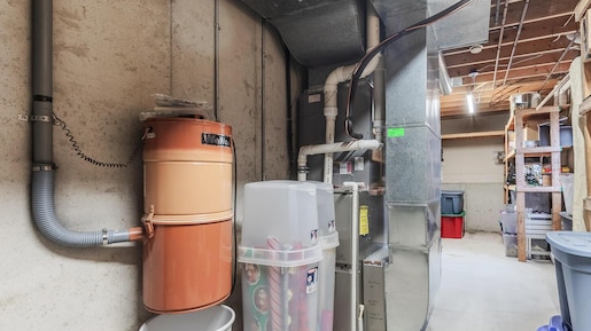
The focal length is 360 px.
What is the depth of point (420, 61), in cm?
212.0
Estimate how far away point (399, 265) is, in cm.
211.3
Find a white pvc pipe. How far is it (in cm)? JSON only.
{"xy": [355, 268], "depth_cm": 204.2}
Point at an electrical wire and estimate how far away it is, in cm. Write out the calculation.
Location: (90, 157)
Endpoints: (54, 123), (132, 162)
Apparent span = sqrt((132 - 54)^2 + (162 - 123)^2) = 87 px
True span ≈ 32.9 cm
Depth = focal length * true span / apparent span = 360 * 32.9 / 87 = 136.1 cm
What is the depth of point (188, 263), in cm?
137.7
